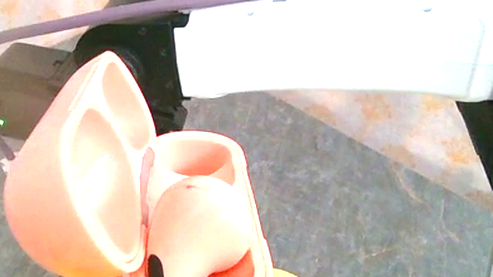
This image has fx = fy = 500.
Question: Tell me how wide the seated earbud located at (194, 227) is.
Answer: around 0.014 meters

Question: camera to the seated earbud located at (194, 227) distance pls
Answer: around 0.066 meters

